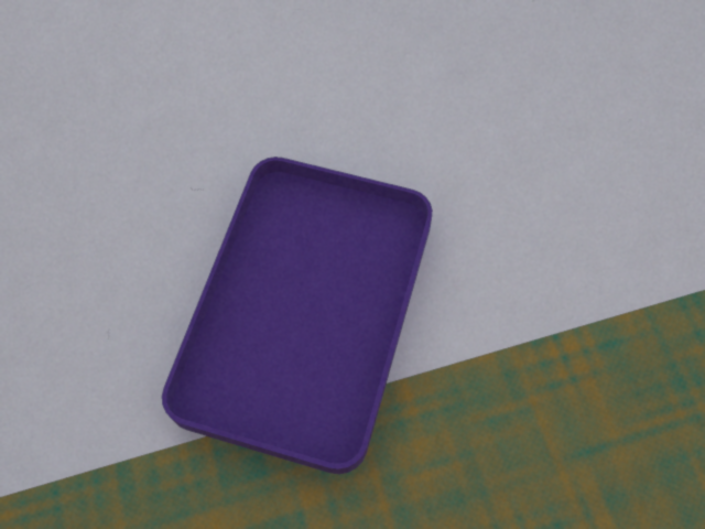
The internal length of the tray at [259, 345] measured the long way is 10.0cm.
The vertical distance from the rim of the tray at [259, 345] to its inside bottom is 0.8cm.
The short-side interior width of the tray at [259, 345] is 6.5cm.
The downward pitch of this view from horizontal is 65 deg.
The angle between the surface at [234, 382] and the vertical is 90 deg.
